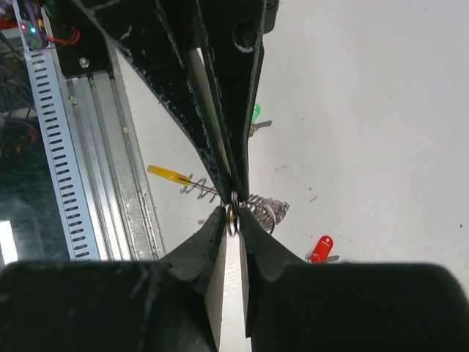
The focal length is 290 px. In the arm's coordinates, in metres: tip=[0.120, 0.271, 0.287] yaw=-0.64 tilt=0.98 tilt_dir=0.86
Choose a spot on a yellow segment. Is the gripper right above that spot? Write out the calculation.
Yellow segment: pixel (166, 174)
Spot straight below the gripper: (232, 211)
Gap right in the image ≈ -0.070 m
Gap up in the image ≈ 0.049 m
Image right, in the arm's axes = (cos(yaw), sin(yaw)) = (cos(-0.64), sin(-0.64)) = (0.802, -0.597)
Image up, in the arm's axes = (-sin(yaw), cos(yaw)) = (0.597, 0.802)
Move = gap right × image right + gap up × image up = -0.070 × (0.802, -0.597) + 0.049 × (0.597, 0.802) = (-0.027, 0.081) m
Target = tip + move = (0.120, 0.271) + (-0.027, 0.081) = (0.093, 0.352) m
Distance to move = √((-0.027)² + 0.081²) = 0.085 m
Lined up (within 0.02 m)? 0.085 ≥ 0.02, so no
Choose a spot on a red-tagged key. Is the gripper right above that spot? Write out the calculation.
Red-tagged key: pixel (323, 248)
Spot straight below the gripper: (232, 211)
Gap right in the image ≈ 0.163 m
Gap up in the image ≈ -0.062 m
Image right, in the arm's axes = (cos(yaw), sin(yaw)) = (cos(-0.64), sin(-0.64)) = (0.802, -0.597)
Image up, in the arm's axes = (-sin(yaw), cos(yaw)) = (0.597, 0.802)
Move = gap right × image right + gap up × image up = 0.163 × (0.802, -0.597) + (-0.062) × (0.597, 0.802) = (0.094, -0.147) m
Target = tip + move = (0.120, 0.271) + (0.094, -0.147) = (0.214, 0.124) m
Distance to move = √(0.094² + (-0.147)²) = 0.174 m
Lined up (within 0.02 m)? 0.174 ≥ 0.02, so no
